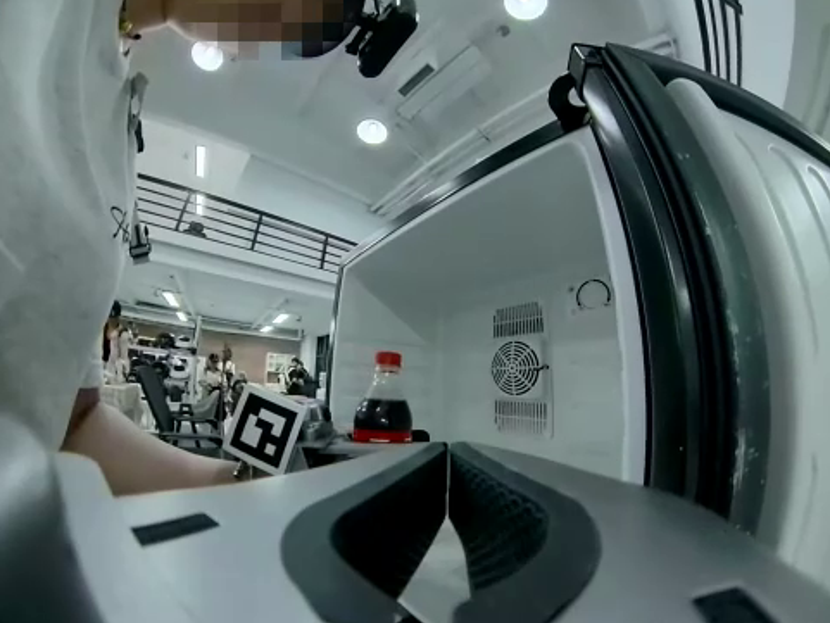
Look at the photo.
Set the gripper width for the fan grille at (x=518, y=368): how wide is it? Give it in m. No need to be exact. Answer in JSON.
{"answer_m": 0.07}
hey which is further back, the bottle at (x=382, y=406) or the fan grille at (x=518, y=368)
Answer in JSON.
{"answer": "fan grille"}
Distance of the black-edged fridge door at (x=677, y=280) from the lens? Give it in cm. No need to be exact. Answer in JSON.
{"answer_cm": 8}
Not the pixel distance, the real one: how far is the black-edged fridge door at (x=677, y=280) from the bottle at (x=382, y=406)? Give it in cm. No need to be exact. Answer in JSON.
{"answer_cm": 25}
